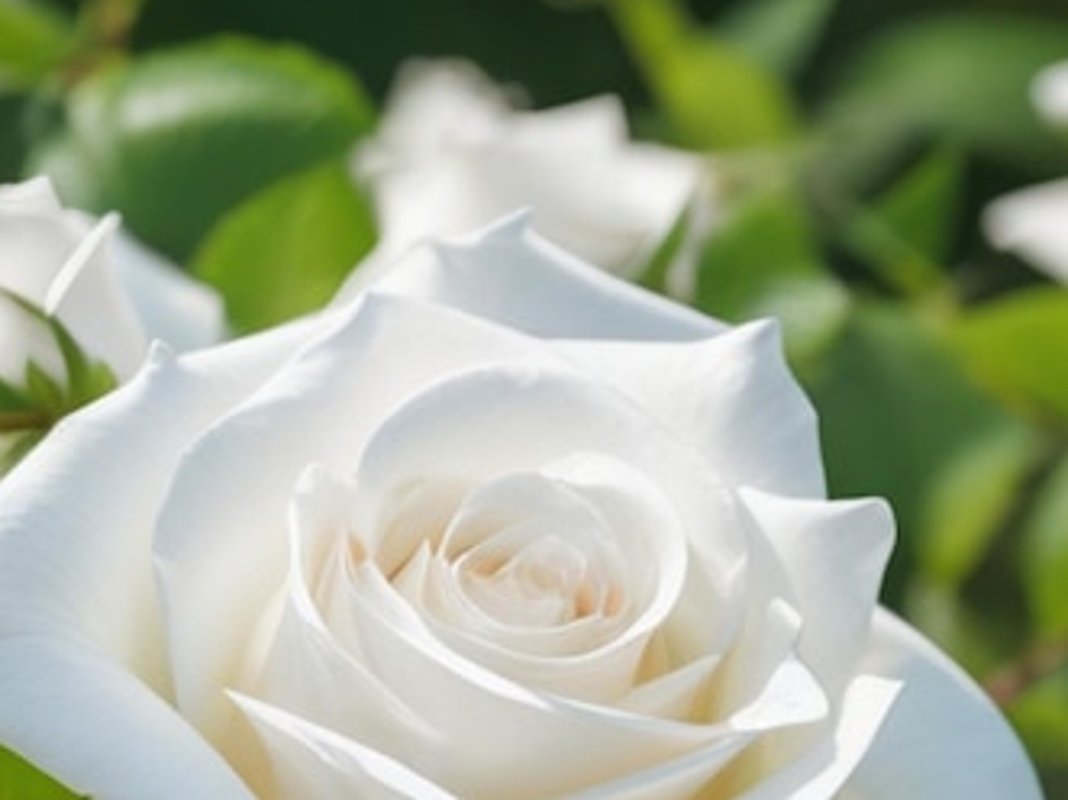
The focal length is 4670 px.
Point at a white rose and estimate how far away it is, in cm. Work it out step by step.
Location: (521, 169)
Endpoints: (372, 140), (688, 201)
Size in pixels = √((688 - 372)² + (201 - 140)²) = 322 px
Actual size ≈ 3.4 cm
Distance from the camera = focal length · actual size / size in pixels = 4670 · 3.4 / 322 = 49.3 cm
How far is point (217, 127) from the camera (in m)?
0.486
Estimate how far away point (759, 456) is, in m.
0.404
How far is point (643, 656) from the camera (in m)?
0.400
